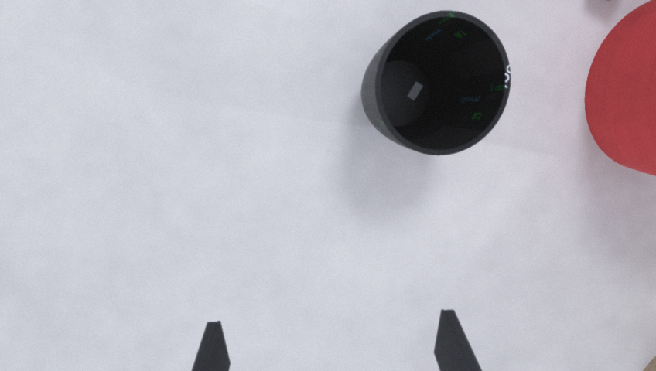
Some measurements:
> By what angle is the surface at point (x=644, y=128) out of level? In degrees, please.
87
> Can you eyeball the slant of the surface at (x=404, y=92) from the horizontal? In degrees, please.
0
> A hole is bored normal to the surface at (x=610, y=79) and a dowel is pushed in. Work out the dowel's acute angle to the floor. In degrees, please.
5
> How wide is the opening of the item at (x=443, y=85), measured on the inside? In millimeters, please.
51
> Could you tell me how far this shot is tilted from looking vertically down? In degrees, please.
13
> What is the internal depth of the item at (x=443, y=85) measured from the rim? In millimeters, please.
64
